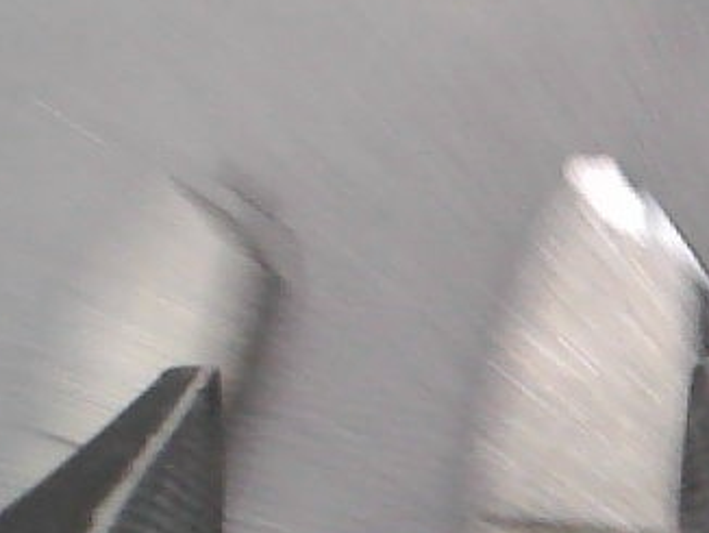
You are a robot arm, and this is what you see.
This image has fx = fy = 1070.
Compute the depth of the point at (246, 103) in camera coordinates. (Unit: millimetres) It's 242 millimetres away.
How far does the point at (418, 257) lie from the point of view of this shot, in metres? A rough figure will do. 0.22 metres.
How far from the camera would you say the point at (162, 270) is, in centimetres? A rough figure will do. The point at (162, 270) sits about 23 centimetres away.
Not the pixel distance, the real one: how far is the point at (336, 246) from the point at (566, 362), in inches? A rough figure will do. My estimate is 2 inches.
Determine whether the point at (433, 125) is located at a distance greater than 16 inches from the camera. Nope
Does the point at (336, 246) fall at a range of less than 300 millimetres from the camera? Yep
